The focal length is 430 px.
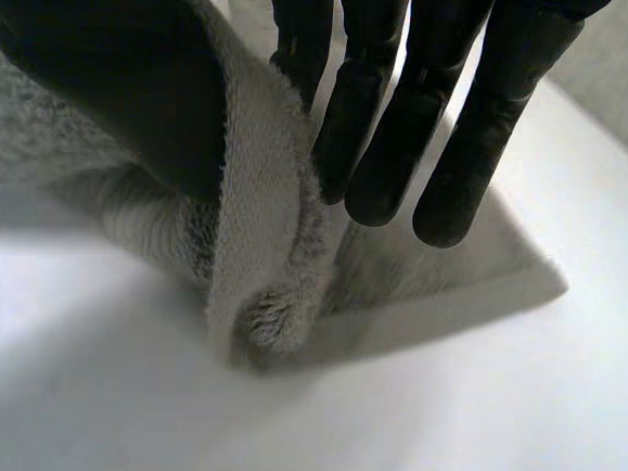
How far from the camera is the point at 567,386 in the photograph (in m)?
0.218

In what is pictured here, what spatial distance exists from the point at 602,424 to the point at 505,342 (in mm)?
64

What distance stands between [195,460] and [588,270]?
0.922ft

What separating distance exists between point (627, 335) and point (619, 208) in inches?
7.01

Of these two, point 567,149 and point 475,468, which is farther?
point 567,149

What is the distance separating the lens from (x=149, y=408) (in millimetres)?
141

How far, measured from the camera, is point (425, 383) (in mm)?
185

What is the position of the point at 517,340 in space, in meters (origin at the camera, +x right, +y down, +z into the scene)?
(0.106, 0.054, 0.221)

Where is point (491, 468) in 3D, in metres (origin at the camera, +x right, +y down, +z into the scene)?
(0.073, 0.095, 0.174)

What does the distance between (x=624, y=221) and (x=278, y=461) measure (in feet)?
1.259

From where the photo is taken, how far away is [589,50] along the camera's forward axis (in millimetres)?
500

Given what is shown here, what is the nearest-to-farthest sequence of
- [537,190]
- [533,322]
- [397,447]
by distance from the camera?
[397,447], [533,322], [537,190]

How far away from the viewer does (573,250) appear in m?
0.304

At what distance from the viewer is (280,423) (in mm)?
154

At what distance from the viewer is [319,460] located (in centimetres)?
15.2

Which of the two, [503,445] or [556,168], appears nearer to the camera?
[503,445]

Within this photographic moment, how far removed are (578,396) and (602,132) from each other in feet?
1.362

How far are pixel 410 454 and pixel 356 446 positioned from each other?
0.023m

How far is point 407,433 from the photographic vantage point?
0.554ft

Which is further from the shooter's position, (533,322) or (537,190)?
(537,190)

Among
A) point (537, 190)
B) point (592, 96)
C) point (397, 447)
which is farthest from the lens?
point (592, 96)

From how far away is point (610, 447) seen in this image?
0.209 meters

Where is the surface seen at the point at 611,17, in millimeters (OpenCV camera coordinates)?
(333, -244, 476)
